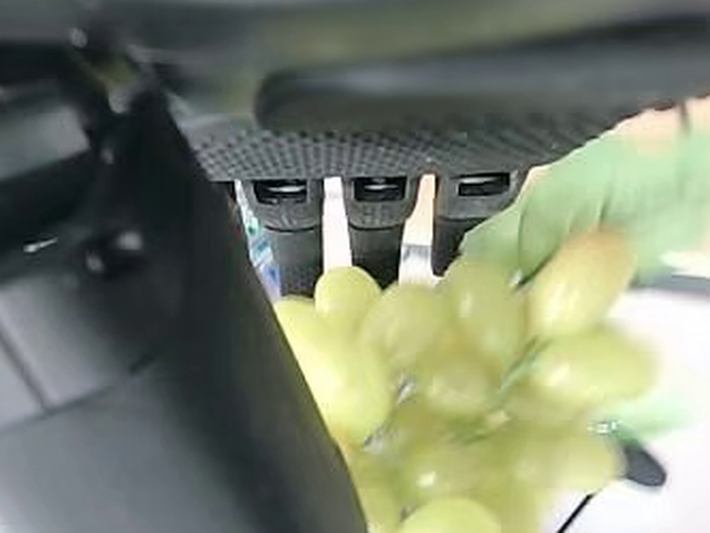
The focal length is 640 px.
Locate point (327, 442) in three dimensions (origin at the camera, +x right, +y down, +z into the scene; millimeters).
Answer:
(-3, 22, 77)

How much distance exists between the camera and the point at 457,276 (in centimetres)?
15.8

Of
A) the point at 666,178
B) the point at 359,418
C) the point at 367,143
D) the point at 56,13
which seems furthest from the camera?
the point at 666,178

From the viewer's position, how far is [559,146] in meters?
0.086

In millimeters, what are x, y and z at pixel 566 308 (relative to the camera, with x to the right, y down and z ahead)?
(47, 10, 151)

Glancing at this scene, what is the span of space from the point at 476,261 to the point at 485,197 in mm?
32

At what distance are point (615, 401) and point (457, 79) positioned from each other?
0.320 ft

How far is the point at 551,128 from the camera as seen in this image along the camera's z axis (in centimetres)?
7.9

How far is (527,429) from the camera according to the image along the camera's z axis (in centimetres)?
14.2

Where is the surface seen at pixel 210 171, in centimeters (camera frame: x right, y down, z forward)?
(-2.1, -1.4, 9.6)

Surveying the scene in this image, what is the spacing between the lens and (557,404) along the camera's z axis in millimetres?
142

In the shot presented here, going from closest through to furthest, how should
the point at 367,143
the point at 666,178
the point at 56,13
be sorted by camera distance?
the point at 56,13 < the point at 367,143 < the point at 666,178

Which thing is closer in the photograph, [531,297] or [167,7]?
[167,7]

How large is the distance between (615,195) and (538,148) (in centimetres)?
14.6

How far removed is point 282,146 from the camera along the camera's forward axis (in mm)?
84

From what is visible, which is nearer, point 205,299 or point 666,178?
point 205,299

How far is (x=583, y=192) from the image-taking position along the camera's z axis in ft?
0.656

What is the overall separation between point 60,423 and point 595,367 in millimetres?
115

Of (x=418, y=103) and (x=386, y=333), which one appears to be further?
(x=386, y=333)

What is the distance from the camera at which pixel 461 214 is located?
145 millimetres

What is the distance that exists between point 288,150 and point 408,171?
0.022 metres

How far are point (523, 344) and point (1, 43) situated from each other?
122 mm

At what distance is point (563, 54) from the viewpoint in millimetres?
61
